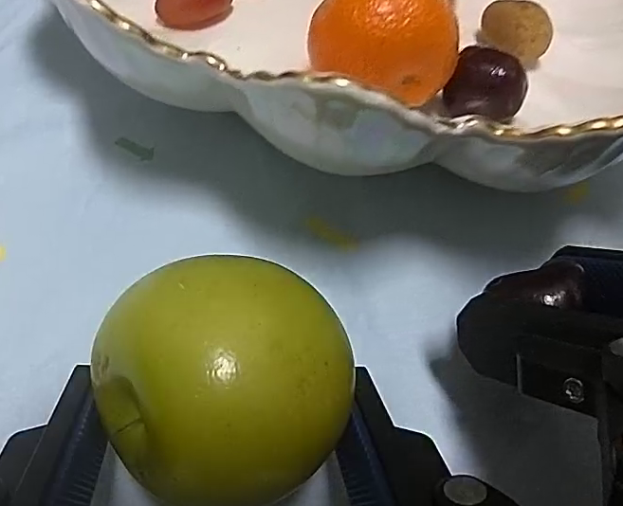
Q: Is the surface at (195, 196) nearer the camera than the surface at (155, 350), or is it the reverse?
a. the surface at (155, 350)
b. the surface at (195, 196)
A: a. the surface at (155, 350)
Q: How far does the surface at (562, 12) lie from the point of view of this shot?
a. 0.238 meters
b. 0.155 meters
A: a. 0.238 meters
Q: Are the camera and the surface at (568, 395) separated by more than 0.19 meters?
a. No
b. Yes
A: a. No
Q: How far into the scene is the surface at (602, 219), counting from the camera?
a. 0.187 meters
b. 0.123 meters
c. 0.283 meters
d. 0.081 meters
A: a. 0.187 meters
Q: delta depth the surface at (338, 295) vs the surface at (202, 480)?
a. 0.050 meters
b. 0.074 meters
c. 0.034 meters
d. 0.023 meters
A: b. 0.074 meters
